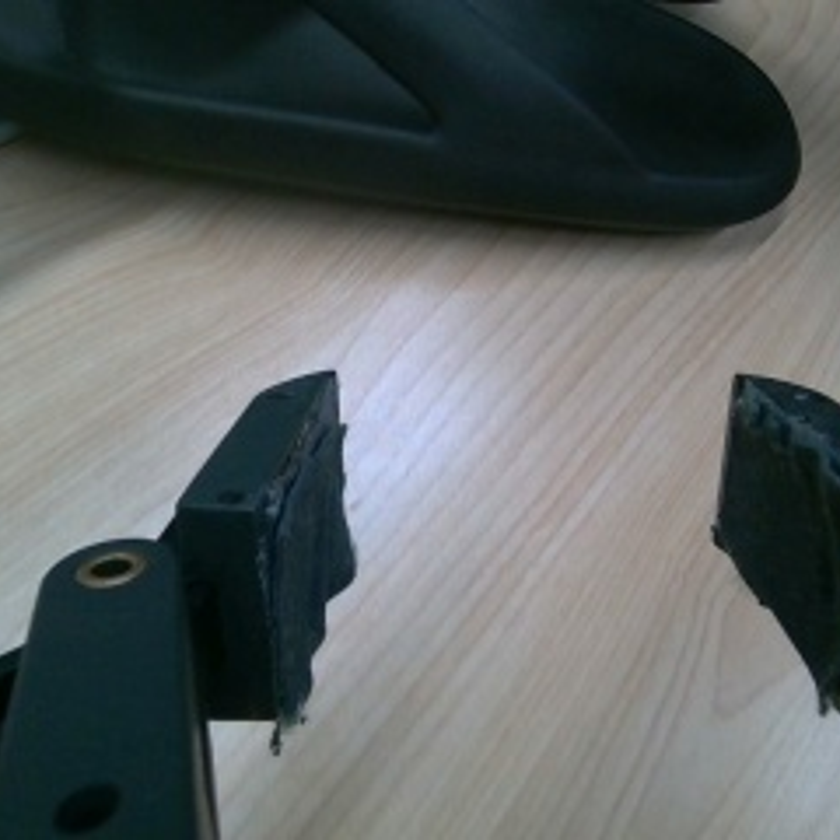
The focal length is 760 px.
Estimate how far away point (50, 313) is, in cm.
18.6
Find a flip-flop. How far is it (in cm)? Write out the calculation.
Location: (575, 113)
Edge pixels: (1, 115), (789, 115)
Apparent size = 789 - 1 = 788 px
Actual size: about 23.3 cm
Distance = focal length * actual size / apparent size = 760 * 23.3 / 788 = 22.5 cm
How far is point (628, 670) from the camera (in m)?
0.174
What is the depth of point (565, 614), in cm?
17.7
